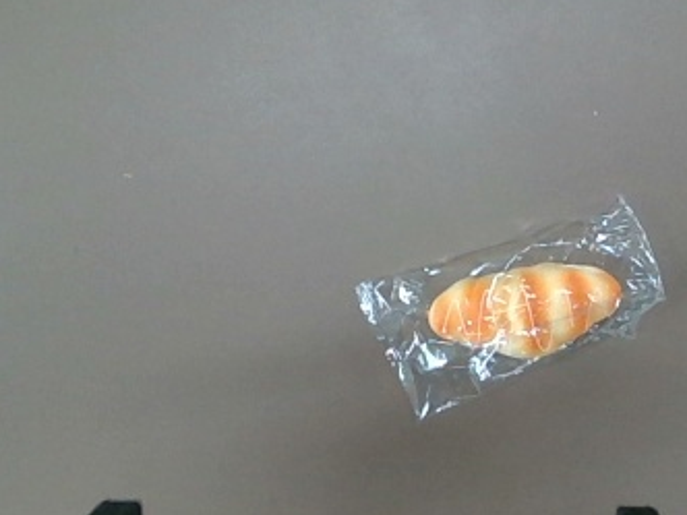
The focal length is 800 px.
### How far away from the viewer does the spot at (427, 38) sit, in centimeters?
55.3 centimeters

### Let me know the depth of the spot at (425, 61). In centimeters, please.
55.5 centimeters

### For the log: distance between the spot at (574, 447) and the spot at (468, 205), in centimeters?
19.4 centimeters

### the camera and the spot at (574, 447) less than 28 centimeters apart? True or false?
false

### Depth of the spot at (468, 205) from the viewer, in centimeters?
56.5 centimeters

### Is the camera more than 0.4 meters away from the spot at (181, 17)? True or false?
true

